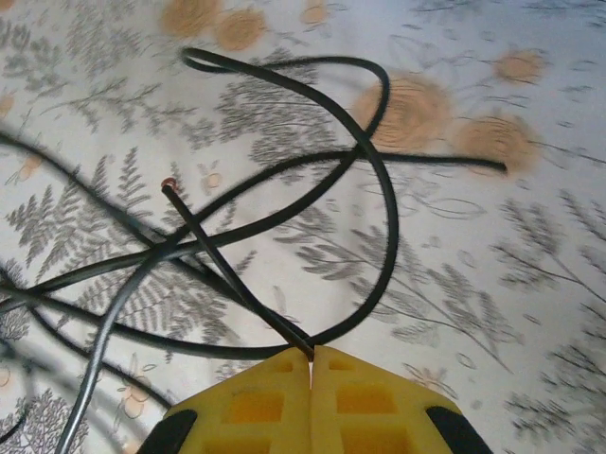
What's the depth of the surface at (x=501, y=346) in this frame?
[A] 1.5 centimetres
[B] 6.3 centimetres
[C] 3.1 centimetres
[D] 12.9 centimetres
D
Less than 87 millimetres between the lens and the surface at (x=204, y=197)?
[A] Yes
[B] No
B
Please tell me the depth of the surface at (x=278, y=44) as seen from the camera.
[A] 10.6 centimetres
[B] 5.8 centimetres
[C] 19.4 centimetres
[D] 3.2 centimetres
C
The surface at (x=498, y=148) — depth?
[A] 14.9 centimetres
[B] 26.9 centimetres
A
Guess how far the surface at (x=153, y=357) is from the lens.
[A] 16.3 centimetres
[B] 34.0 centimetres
A
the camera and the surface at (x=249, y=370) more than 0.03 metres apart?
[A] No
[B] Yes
B
